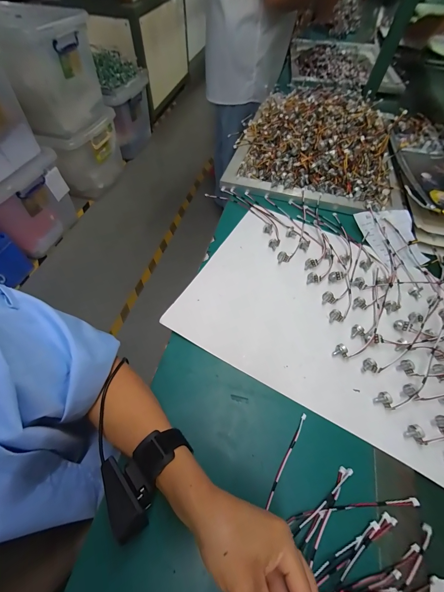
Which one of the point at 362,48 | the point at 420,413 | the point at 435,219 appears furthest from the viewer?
the point at 362,48

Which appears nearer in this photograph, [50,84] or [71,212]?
[50,84]

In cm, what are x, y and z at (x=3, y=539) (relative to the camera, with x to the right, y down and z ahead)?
(-17.0, 18.9, 19.4)

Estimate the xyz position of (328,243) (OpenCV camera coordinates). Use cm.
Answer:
(20.8, -10.3, 49.0)

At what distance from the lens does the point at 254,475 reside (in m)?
0.299

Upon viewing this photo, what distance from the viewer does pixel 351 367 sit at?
375mm

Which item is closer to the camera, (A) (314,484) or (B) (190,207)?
(A) (314,484)

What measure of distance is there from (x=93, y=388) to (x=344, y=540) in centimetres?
31.7

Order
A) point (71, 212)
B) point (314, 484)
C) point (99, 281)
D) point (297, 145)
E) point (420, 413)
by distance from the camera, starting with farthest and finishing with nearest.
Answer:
point (99, 281), point (71, 212), point (297, 145), point (420, 413), point (314, 484)

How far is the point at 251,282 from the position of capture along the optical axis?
1.514 ft

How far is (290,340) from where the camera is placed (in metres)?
0.404

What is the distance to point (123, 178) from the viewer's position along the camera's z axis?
175.9 centimetres

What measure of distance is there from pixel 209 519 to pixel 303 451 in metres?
0.150

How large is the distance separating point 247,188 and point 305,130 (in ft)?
0.716

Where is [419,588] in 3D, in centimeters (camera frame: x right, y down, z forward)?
(19.9, 29.4, 25.1)

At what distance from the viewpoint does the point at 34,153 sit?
1182 millimetres

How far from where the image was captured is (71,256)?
1476 mm

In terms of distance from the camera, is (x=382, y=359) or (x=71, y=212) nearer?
(x=382, y=359)

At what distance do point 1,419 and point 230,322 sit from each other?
0.302 m

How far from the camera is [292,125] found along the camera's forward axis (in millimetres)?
624

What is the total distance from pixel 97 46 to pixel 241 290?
2.139m

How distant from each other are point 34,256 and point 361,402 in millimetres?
1598

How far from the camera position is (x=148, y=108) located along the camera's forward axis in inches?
71.74
